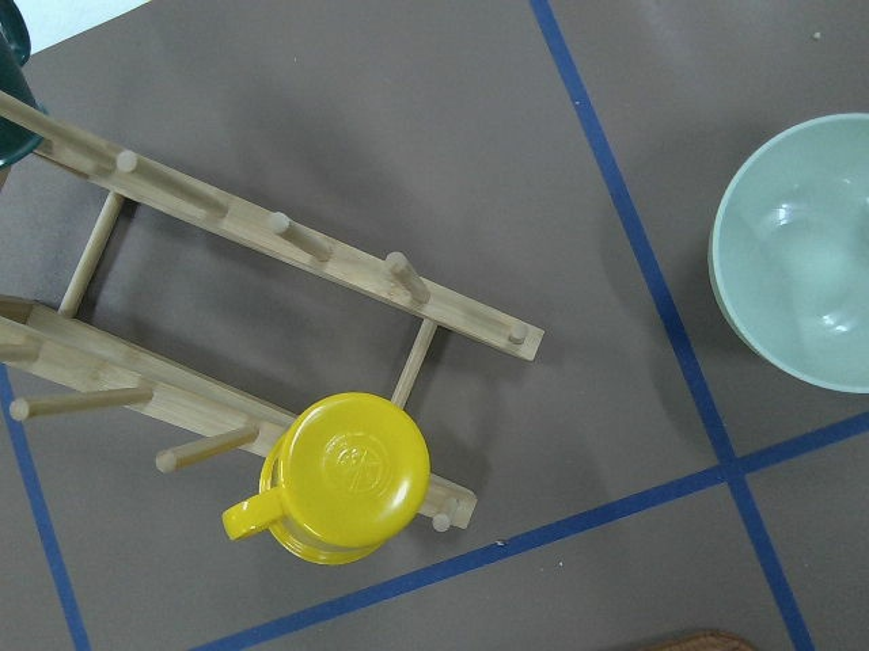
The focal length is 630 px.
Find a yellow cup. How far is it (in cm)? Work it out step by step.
Location: (345, 475)
Opposite edges: (275, 443), (395, 533)
Span in the image = sqrt((395 - 275)^2 + (533 - 443)^2) = 150 px
Physical span ≈ 6.3 cm
Depth = focal length * physical span / span in the image = 630 * 6.3 / 150 = 26.5 cm
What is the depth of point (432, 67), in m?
0.39
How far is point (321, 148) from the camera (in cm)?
39.0
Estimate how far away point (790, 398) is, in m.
0.35
